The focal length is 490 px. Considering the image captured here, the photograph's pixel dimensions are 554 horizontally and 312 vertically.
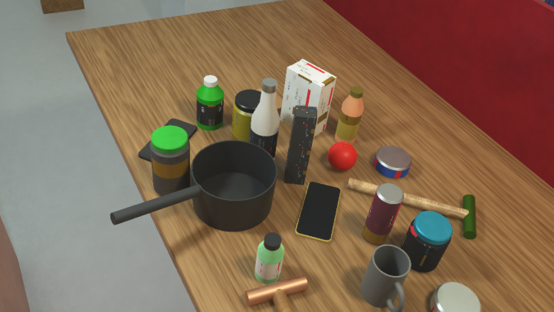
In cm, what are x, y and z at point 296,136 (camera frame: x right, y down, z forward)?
(4.1, -4.1, 100.2)

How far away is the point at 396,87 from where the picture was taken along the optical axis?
1427mm

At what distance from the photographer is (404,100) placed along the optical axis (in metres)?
1.383

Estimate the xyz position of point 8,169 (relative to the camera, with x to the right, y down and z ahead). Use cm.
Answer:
(-120.8, 6.1, 227.9)

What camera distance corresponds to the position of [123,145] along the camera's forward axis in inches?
44.61

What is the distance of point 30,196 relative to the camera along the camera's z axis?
2.181 metres

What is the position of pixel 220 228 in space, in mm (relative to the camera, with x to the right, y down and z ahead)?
(-111, 143, 982)

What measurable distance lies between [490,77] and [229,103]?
67.6 centimetres

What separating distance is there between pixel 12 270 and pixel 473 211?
4.677 ft

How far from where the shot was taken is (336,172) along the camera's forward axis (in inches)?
44.83

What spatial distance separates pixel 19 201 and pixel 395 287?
1.843 meters

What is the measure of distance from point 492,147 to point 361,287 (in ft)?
1.971

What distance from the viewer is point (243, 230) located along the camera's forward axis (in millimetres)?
989

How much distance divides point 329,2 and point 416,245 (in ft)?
3.631

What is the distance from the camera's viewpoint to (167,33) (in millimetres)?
1506

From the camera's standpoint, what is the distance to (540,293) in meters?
0.952

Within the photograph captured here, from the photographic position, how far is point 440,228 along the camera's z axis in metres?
0.910
